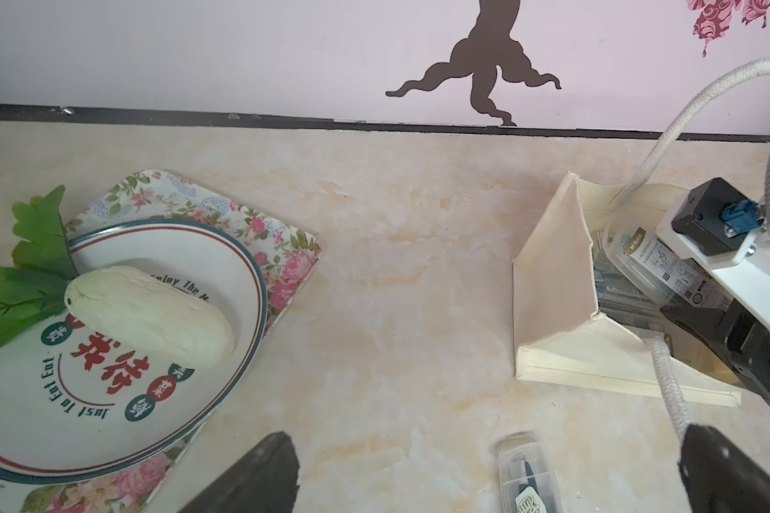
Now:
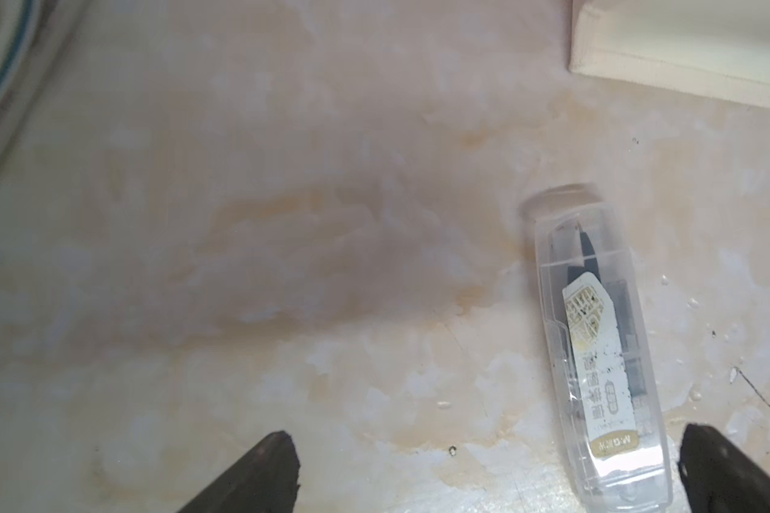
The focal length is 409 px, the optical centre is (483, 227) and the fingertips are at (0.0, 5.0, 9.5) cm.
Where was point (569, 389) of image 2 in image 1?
out of view
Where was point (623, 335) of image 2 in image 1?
out of view
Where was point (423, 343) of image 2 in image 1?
out of view
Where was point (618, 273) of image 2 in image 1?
[549, 490]
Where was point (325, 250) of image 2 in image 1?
[376, 477]
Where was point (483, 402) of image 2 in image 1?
out of view
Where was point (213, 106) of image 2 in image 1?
[323, 389]
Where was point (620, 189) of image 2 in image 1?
[547, 434]
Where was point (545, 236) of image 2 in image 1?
[504, 465]
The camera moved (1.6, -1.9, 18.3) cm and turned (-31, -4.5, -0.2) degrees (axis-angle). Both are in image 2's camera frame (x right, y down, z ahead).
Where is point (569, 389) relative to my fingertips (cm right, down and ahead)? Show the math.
In image 1: out of view, so can't triangulate
Depth ≈ 17.5 cm
Right of the camera ≈ 3.7 cm
Down from the camera ≈ 6.5 cm
From the fingertips = (right, down, depth) − fingertips = (3.7, 6.5, 17.5) − (0.0, 5.0, 9.5) = (3.7, 1.5, 8.0) cm
Between the fingers? no
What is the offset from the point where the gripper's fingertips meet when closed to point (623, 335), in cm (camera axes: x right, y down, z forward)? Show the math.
In image 1: out of view, so can't triangulate
Depth ≈ 18.0 cm
Right of the camera ≈ 6.1 cm
Down from the camera ≈ 4.4 cm
From the fingertips = (right, down, depth) − fingertips = (6.1, 4.4, 18.0) − (0.0, 5.0, 9.5) = (6.1, -0.6, 8.5) cm
Between the fingers? no
